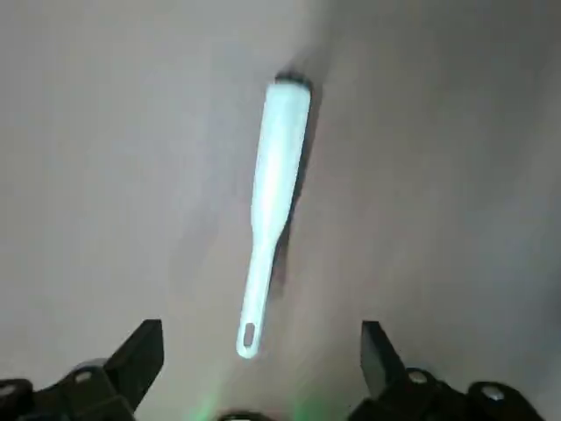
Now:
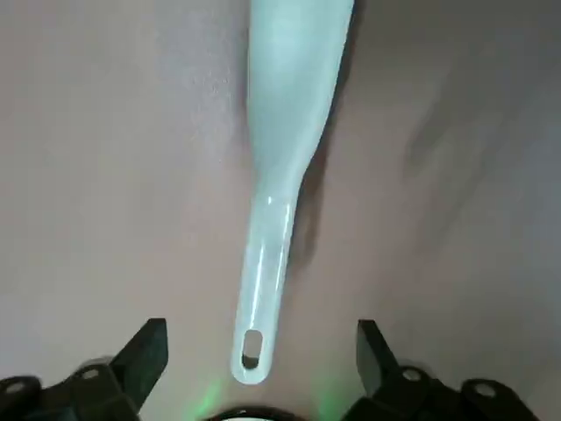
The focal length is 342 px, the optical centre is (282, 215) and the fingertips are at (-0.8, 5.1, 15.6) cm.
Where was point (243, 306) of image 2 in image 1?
[245, 304]
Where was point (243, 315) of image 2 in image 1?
[245, 311]
